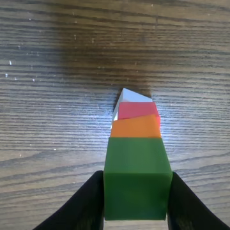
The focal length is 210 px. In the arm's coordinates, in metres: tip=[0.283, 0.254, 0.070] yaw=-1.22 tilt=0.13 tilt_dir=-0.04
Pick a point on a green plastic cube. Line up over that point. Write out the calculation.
Green plastic cube: pixel (137, 175)
Where the gripper would land: (137, 181)
Gap right in the image ≈ -0.001 m
Gap up in the image ≈ 0.015 m
Image right, in the arm's axes = (cos(yaw), sin(yaw)) = (cos(-1.22), sin(-1.22)) = (0.344, -0.939)
Image up, in the arm's axes = (-sin(yaw), cos(yaw)) = (0.939, 0.344)
Move = gap right × image right + gap up × image up = -0.001 × (0.344, -0.939) + 0.015 × (0.939, 0.344) = (0.014, 0.006) m
Target = tip + move = (0.283, 0.254) + (0.014, 0.006) = (0.297, 0.260) m
Length of the move = √(0.014² + 0.006²) = 0.015 m
Already lined up (within 0.02 m)? 0.015 < 0.02, so yes
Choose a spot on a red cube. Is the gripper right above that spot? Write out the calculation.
Red cube: pixel (138, 110)
Where the gripper would land: (137, 181)
Gap right in the image ≈ 0.002 m
Gap up in the image ≈ 0.020 m
Image right, in the arm's axes = (cos(yaw), sin(yaw)) = (cos(-1.22), sin(-1.22)) = (0.344, -0.939)
Image up, in the arm's axes = (-sin(yaw), cos(yaw)) = (0.939, 0.344)
Move = gap right × image right + gap up × image up = 0.002 × (0.344, -0.939) + 0.020 × (0.939, 0.344) = (0.019, 0.005) m
Target = tip + move = (0.283, 0.254) + (0.019, 0.005) = (0.302, 0.259) m
Length of the move = √(0.019² + 0.005²) = 0.01965 m
Lined up (within 0.02 m)? 0.01965 < 0.02, so yes
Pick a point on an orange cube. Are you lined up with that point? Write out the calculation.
Orange cube: pixel (136, 128)
Where the gripper would land: (137, 181)
Gap right in the image ≈ 0.000 m
Gap up in the image ≈ 0.019 m
Image right, in the arm's axes = (cos(yaw), sin(yaw)) = (cos(-1.22), sin(-1.22)) = (0.344, -0.939)
Image up, in the arm's axes = (-sin(yaw), cos(yaw)) = (0.939, 0.344)
Move = gap right × image right + gap up × image up = 0.000 × (0.344, -0.939) + 0.019 × (0.939, 0.344) = (0.018, 0.007) m
Target = tip + move = (0.283, 0.254) + (0.018, 0.007) = (0.301, 0.261) m
Length of the move = √(0.018² + 0.007²) = 0.019 m
Lined up (within 0.02 m)? 0.019 < 0.02, so yes
